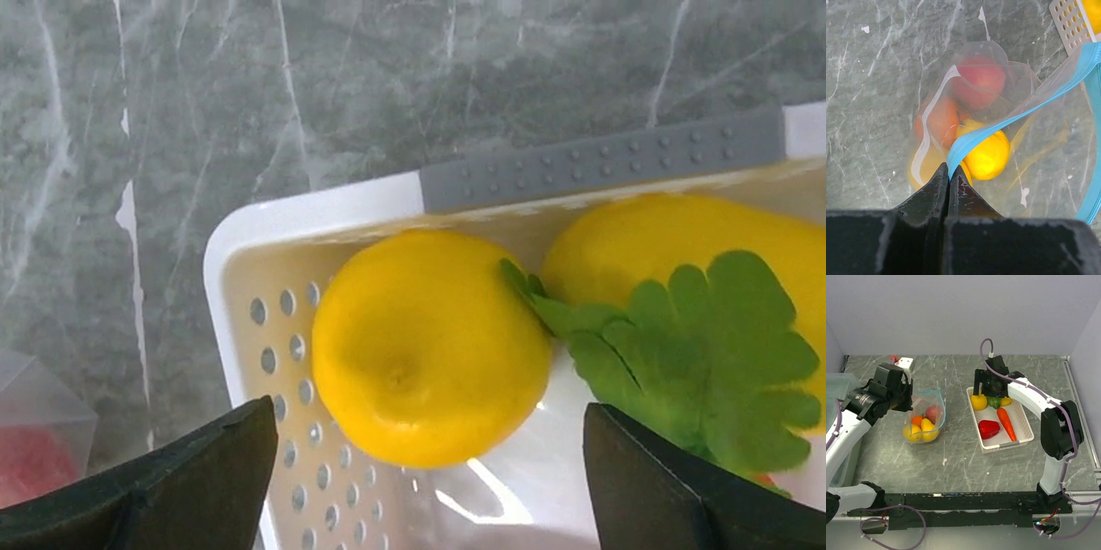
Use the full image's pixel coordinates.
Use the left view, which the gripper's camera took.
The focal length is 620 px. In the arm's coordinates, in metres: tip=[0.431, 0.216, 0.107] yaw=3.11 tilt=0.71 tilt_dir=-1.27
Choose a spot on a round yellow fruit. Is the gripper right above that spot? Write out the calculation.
Round yellow fruit: pixel (430, 347)
Where the gripper would land: (455, 390)
Offset right in the picture ~ -0.006 m
Offset up in the picture ~ 0.012 m
Picture right, in the arm's axes = (cos(yaw), sin(yaw)) = (cos(3.11), sin(3.11)) = (-1.000, 0.032)
Picture up, in the arm's axes = (-sin(yaw), cos(yaw)) = (-0.032, -1.000)
Move = offset right * picture right + offset up * picture up = -0.006 * (-1.000, 0.032) + 0.012 * (-0.032, -1.000) = (0.006, -0.012) m
Target = tip + move = (0.431, 0.216) + (0.006, -0.012) = (0.437, 0.204) m
Length of the move = sqrt(0.006**2 + (-0.012)**2) = 0.013 m
Lined up (within 0.02 m)? 0.013 < 0.02, so yes
